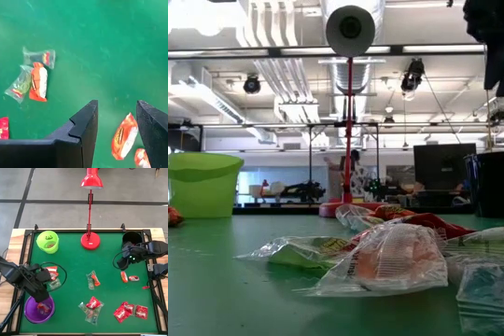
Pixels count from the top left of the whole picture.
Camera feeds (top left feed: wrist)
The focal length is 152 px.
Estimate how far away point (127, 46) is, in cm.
29.3
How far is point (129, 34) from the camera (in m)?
0.294
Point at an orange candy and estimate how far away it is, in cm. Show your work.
Position in the image: (121, 135)
Edge pixels: (115, 132), (134, 141)
Apparent span = √((134 - 115)² + (141 - 132)²) = 21 px
Physical span ≈ 3.7 cm
Depth = focal length × physical span / apparent span = 152 × 3.7 / 21 = 26.8 cm
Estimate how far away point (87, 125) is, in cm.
7.0
